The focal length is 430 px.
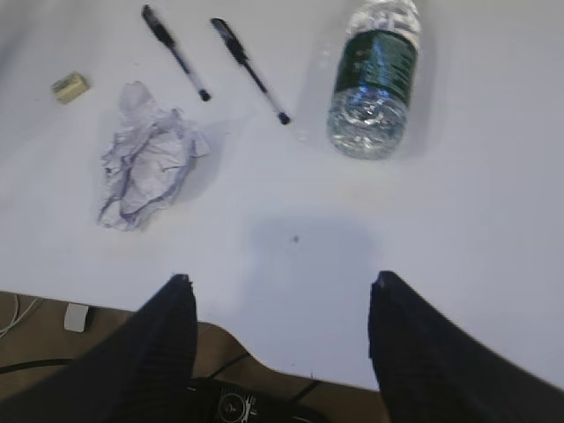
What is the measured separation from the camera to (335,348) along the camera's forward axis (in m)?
0.308

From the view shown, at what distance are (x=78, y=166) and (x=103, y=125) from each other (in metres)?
0.048

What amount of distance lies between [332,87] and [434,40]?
0.325 ft

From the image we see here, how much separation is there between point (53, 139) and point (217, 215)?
0.205 m

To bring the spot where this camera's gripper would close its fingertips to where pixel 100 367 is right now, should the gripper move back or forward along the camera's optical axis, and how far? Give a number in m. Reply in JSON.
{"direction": "back", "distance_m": 0.047}

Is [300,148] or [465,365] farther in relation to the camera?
[300,148]

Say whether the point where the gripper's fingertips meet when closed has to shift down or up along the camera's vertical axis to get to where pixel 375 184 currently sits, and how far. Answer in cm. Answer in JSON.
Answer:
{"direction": "up", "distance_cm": 3.4}

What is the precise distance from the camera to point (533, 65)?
360 millimetres

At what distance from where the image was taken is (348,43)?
0.352m

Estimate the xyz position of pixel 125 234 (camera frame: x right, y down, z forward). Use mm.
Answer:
(-139, 35, 380)

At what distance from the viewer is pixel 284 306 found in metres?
0.327

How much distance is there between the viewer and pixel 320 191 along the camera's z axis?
0.358m

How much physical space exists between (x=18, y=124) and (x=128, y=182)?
189 millimetres

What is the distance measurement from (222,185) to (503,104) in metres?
0.242

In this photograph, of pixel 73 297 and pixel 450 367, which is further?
pixel 73 297

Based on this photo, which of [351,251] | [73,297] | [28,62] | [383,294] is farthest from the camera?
[28,62]

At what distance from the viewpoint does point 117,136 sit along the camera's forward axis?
0.330 meters

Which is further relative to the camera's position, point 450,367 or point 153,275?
point 153,275

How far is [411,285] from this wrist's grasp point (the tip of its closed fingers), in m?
0.218

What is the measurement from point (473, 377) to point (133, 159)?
12.86 inches

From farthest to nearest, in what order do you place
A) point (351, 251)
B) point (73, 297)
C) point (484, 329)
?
point (73, 297)
point (351, 251)
point (484, 329)

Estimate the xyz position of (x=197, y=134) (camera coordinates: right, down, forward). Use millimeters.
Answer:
(-78, -55, 393)

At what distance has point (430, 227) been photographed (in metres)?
0.327

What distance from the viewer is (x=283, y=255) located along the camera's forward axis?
1.125 ft

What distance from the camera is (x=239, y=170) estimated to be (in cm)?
38.2

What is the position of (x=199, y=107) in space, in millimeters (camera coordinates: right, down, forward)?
(-81, -85, 419)

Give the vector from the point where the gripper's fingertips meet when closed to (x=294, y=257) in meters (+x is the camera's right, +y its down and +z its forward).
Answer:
(0.010, 0.024, 0.219)
